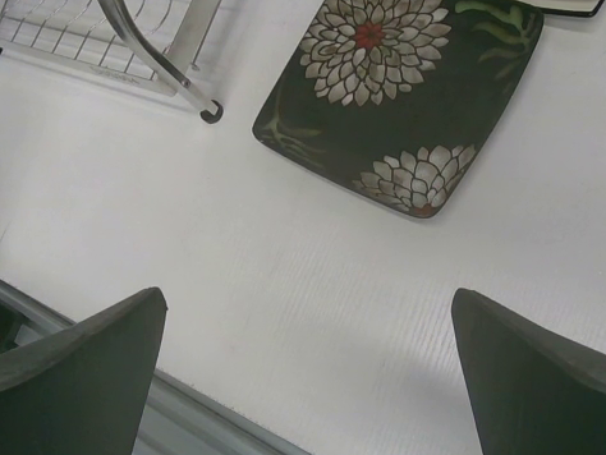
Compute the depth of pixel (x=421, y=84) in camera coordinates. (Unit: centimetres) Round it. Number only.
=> 42
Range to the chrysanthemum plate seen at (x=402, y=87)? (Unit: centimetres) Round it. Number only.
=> 43
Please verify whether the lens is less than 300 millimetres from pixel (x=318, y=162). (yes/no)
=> no
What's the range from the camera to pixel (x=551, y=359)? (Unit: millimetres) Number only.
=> 91
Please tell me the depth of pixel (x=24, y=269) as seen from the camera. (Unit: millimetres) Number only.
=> 560
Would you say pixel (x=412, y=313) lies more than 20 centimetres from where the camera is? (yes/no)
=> yes
